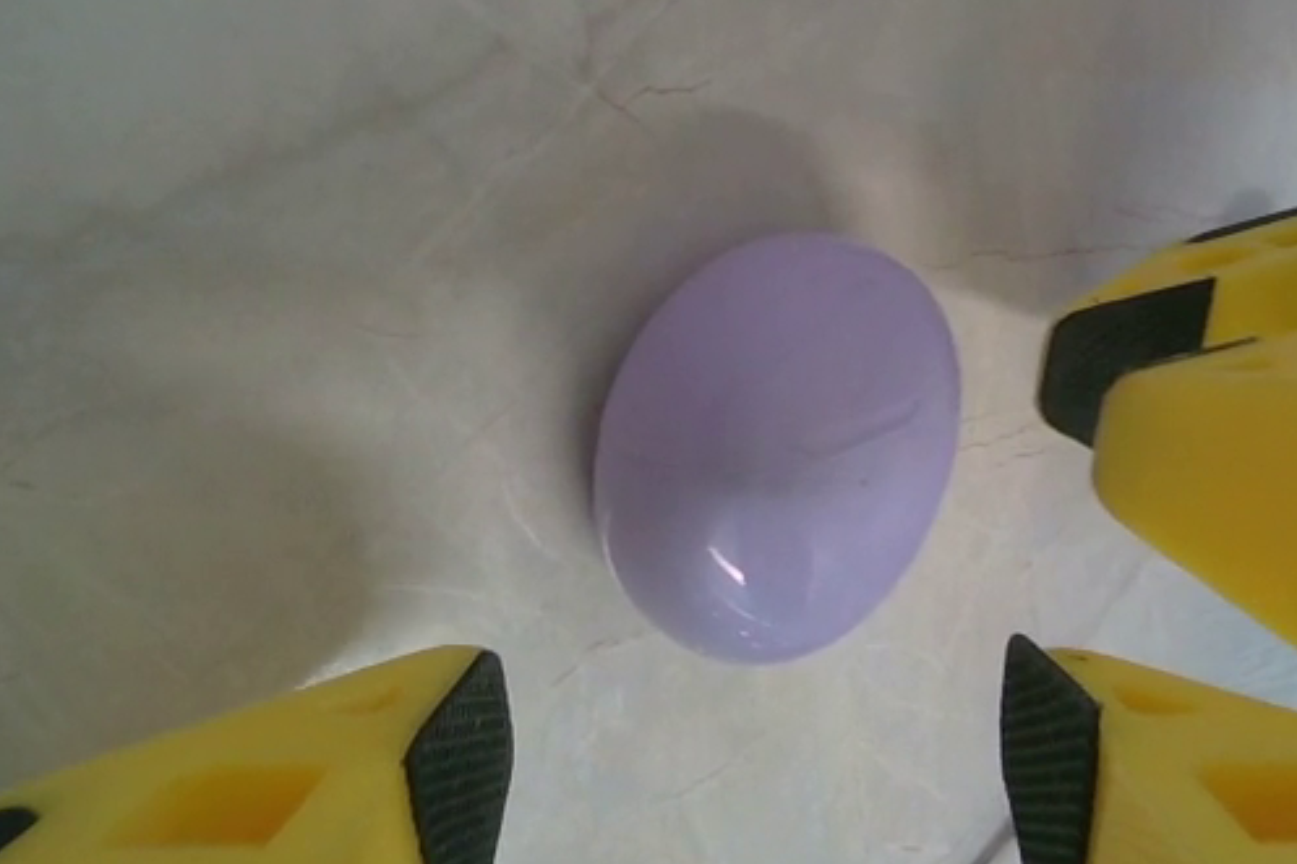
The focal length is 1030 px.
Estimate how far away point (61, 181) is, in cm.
7.2
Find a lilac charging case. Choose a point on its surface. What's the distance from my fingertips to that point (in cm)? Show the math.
Where the fingertips would meet: at (758, 701), depth ≈ 9.3 cm
Lilac charging case: at (778, 447), depth ≈ 10.2 cm
Forward = object depth − fingertip depth = 10.2 − 9.3 = 0.9 cm
Right of the fingertips ≈ 0.2 cm
Down from the fingertips ≈ -2.2 cm
Total distance = √(forward² + right² + down²) = √(0.9² + 0.2² + (-2.2)²) = 2.4 cm
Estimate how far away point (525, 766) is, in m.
0.12
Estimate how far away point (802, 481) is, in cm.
10.5
